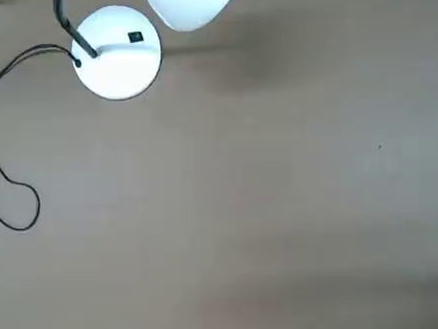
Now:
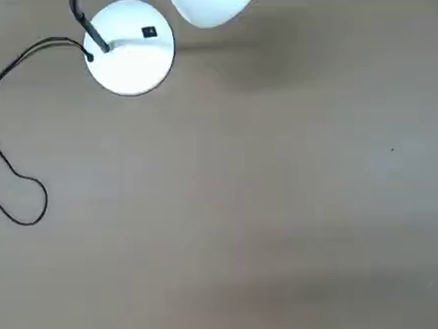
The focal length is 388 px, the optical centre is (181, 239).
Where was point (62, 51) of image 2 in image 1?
[50, 58]
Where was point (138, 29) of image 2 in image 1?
[125, 34]
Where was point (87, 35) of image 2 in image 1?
[74, 41]
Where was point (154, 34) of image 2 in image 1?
[141, 39]
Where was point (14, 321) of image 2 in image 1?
[10, 326]
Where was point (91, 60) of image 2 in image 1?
[78, 65]
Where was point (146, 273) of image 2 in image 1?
[139, 275]
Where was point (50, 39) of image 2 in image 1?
[38, 46]
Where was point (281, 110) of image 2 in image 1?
[268, 110]
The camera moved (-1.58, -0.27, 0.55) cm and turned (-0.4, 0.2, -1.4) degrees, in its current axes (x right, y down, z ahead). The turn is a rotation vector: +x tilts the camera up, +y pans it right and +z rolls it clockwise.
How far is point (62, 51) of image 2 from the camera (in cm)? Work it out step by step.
Same point in image 1: (50, 58)
Lens distortion: small
With the camera's turn undone = (50, 58) rotated by (0.4, -0.2, 1.4) degrees = (53, 51)
Shift in x = 53 - 62 = -9 px, too small to triangulate
Depth by eye ≈ 60.2 cm
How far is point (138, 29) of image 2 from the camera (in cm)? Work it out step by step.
Same point in image 1: (125, 34)
Lens distortion: small
With the camera's turn undone = (125, 34) rotated by (0.4, -0.2, 1.4) degrees = (128, 29)
Shift in x = 128 - 138 = -10 px
Pixels from centre = 128 - 181 = -53 px
Depth = (focal length · move right - pixels from centre · move ahead) / shift = (388 · (-1.58) - (-53) · 0.55) / (-10) = (-613.04 - (-29.15)) / (-10) = -583.89 / (-10) = 58.4 cm
